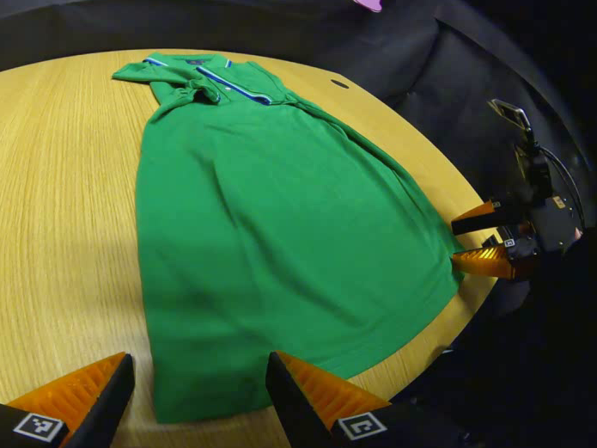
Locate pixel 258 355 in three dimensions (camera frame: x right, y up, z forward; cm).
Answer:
(-1.9, -8.6, 14.2)

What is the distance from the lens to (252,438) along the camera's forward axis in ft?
0.360

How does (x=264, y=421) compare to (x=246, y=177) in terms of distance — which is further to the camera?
(x=246, y=177)

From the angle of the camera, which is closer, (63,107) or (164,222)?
(164,222)

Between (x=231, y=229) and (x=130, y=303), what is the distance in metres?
0.090

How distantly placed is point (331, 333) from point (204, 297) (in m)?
0.089

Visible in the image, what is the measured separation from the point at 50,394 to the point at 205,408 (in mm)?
83

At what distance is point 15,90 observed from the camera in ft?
0.675

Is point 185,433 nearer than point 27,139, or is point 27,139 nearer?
point 185,433

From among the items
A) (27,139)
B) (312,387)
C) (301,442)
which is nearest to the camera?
(301,442)

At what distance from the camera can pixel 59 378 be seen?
6.5cm

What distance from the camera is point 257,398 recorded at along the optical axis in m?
0.126

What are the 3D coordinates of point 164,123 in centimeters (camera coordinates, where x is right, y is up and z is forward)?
(-12.8, 12.3, 24.2)

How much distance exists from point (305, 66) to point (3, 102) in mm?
717

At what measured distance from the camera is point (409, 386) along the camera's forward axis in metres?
0.176

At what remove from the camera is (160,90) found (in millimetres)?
280

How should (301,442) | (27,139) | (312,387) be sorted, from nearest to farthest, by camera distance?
1. (301,442)
2. (312,387)
3. (27,139)

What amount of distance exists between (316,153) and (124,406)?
0.309 meters

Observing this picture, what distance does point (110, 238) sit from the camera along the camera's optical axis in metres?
0.146

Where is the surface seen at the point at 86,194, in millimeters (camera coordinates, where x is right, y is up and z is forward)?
(-152, 29, 156)

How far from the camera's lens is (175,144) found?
0.228 m

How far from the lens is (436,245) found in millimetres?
304

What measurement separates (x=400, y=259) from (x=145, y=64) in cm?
47.7
